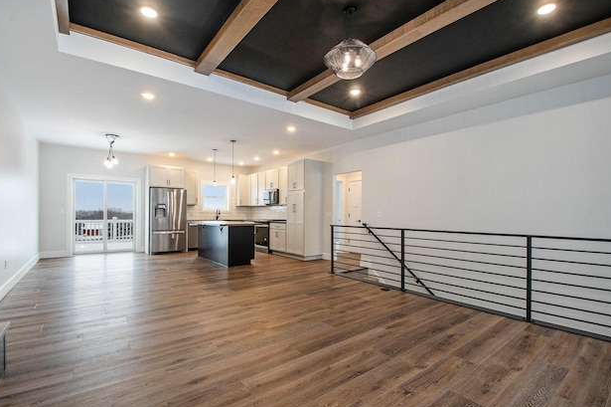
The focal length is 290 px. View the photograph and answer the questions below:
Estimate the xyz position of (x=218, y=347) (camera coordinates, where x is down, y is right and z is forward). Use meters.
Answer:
(1.27, -0.77, 2.62)

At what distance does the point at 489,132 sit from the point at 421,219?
5.68 ft

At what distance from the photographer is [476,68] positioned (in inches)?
149

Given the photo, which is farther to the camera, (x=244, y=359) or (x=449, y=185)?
(x=449, y=185)

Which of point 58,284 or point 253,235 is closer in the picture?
point 58,284

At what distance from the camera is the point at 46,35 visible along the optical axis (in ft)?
8.95

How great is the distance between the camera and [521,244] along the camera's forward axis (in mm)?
4094

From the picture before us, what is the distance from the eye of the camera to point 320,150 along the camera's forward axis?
757 cm

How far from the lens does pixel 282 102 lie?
4.68 m

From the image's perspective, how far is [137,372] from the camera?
220 cm

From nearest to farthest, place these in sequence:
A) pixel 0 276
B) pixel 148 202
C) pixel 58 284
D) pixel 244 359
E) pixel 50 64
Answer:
pixel 244 359 < pixel 50 64 < pixel 0 276 < pixel 58 284 < pixel 148 202

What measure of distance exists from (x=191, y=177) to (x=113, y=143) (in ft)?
8.23

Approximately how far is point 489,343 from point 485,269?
1.95 metres

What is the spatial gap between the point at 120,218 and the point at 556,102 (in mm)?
9737

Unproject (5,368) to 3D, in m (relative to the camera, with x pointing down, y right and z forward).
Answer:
(1.23, -2.24, 2.21)

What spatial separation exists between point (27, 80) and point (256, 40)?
2.99 meters

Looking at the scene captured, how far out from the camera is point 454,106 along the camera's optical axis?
14.7 ft

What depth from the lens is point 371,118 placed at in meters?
5.40

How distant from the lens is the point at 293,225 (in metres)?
7.54

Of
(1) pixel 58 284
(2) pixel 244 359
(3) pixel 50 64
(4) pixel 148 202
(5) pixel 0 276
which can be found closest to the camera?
(2) pixel 244 359

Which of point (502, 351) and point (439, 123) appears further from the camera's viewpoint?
point (439, 123)

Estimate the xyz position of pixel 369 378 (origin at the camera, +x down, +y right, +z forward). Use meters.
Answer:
(1.27, 0.46, 2.16)

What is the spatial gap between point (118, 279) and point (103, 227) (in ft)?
12.8
